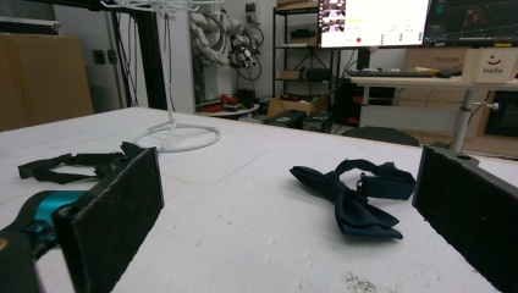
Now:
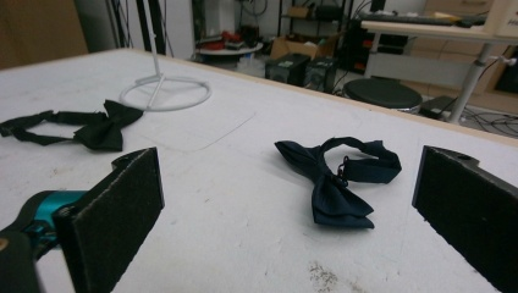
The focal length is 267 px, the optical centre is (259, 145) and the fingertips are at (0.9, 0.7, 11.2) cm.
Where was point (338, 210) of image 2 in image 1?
[364, 220]
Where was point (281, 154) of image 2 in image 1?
[297, 179]
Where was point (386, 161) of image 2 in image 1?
[401, 179]
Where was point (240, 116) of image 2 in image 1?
[251, 153]
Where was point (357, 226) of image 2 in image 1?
[385, 235]
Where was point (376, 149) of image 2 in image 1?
[389, 170]
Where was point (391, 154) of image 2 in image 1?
[404, 173]
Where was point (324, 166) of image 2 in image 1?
[342, 185]
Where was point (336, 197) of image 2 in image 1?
[360, 209]
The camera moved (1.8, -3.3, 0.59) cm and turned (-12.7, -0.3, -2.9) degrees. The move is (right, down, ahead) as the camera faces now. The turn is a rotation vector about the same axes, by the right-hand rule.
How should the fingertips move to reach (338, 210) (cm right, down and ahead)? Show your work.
In image 1: (364, 220)
Lens distortion: small
With the camera's turn undone = (364, 220) rotated by (12.7, 0.3, 2.9) degrees = (359, 164)
Shift in y = 164 - 210 = -46 px
Pixels from centre = 164 - 145 = 19 px
Depth = (focal length × move down - pixels from centre × move ahead) / shift = (267 × (-3.3) - 19 × 0.59) / (-46) = (-881.1 - 11.21) / (-46) = -892.31 / (-46) = 19.4 cm
Right of the camera = (x - centre x) × depth / focal length = (338 - 259) × 19.4 / 267 = 5.7 cm
Down from the camera = (y - centre y) × depth / focal length = (210 - 145) × 19.4 / 267 = 4.7 cm
Offset = (right, down, depth) - fingertips = (5.7, 4.7, 19.4) - (0.9, 0.7, 11.2) = (4.8, 4.0, 8.2) cm
Between the fingers? no
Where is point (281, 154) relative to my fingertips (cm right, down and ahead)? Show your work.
In image 1: (297, 179)
Lens distortion: small
With the camera's turn undone = (297, 179) rotated by (12.7, 0.3, 2.9) degrees = (298, 121)
Shift in y = 121 - 154 = -33 px
Pixels from centre = 121 - 145 = -24 px
Depth = (focal length × move down - pixels from centre × move ahead) / shift = (267 × (-3.3) - (-24) × 0.59) / (-33) = (-881.1 - (-14.16)) / (-33) = -866.94 / (-33) = 26.3 cm
Right of the camera = (x - centre x) × depth / focal length = (281 - 259) × 26.3 / 267 = 2.2 cm
Down from the camera = (y - centre y) × depth / focal length = (154 - 145) × 26.3 / 267 = 0.9 cm
Offset = (right, down, depth) - fingertips = (2.2, 0.9, 26.3) - (0.9, 0.7, 11.2) = (1.3, 0.2, 15.1) cm
Between the fingers? no
